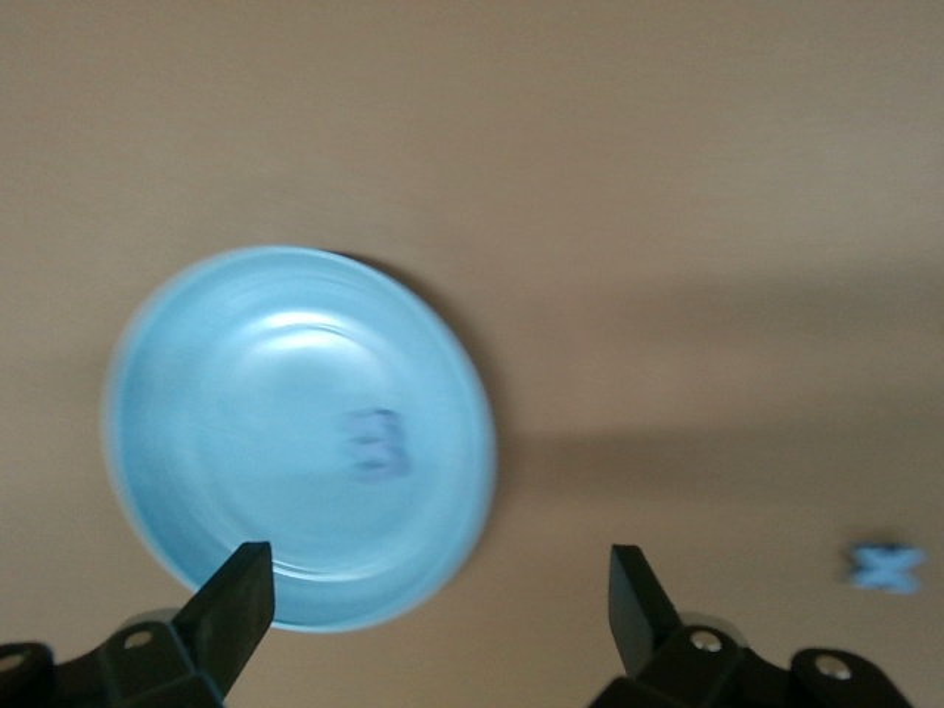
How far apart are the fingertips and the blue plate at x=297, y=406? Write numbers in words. Seventeen centimetres.
